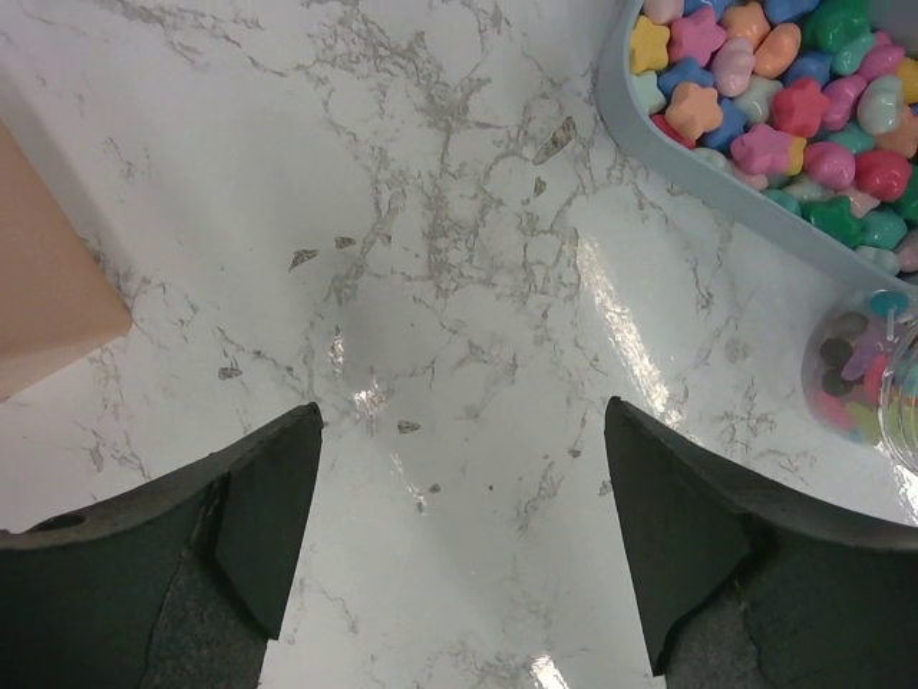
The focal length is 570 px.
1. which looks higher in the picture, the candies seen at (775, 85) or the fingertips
The candies seen at (775, 85) is higher in the picture.
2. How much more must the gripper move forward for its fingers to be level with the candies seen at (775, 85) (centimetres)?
16.1 cm forward.
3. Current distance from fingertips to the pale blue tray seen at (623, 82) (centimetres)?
15.5 cm in a straight line.
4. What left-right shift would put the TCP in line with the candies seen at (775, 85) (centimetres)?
Looks like 13.6 cm right.
